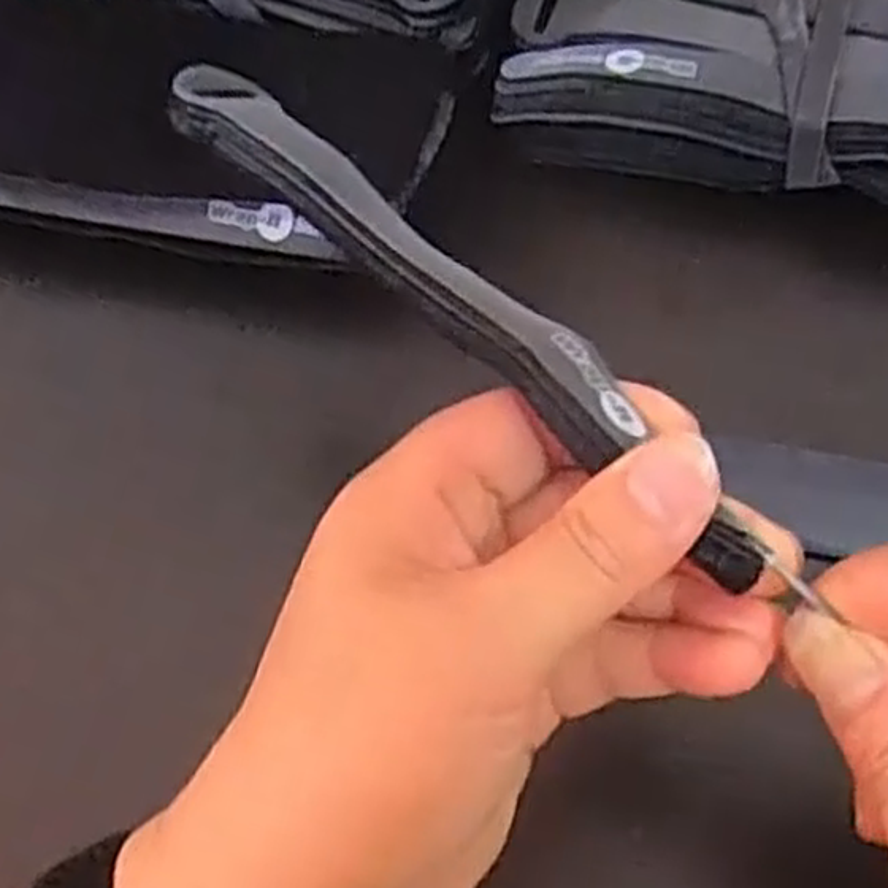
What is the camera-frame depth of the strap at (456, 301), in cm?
27.3
